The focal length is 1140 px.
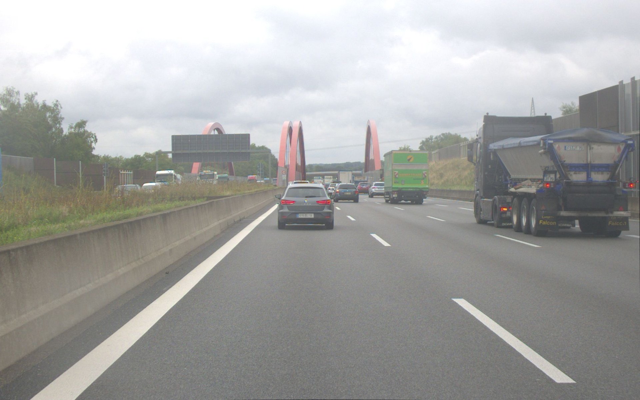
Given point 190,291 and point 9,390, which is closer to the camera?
point 9,390

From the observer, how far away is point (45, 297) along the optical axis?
10.5m

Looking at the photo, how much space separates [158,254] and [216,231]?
9966 mm

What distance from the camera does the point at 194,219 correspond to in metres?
24.3

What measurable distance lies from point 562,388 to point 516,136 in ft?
104

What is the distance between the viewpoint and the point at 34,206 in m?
19.1

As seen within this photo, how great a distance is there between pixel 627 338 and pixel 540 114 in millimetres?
29196

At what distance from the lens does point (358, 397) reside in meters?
8.13

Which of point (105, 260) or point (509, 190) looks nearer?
point (105, 260)

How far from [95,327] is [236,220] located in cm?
2356

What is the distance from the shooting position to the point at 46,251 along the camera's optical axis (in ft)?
35.5

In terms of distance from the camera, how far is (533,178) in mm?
35815

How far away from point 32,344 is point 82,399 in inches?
80.2

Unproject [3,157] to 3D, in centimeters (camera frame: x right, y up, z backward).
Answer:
(-1646, 199, -5981)

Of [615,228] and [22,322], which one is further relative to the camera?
[615,228]

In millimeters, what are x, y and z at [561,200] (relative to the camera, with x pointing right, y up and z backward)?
(6403, -120, -29958)

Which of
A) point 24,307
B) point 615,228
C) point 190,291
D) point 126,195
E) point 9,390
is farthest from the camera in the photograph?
point 615,228

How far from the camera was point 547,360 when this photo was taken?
383 inches

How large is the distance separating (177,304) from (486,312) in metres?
3.74

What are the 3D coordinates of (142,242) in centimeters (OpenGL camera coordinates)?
(-255, -67, -1662)

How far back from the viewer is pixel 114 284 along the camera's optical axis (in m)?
13.8

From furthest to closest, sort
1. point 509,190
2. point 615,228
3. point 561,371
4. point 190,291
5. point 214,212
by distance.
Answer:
point 509,190 > point 615,228 > point 214,212 > point 190,291 > point 561,371

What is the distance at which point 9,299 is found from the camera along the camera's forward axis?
941 centimetres
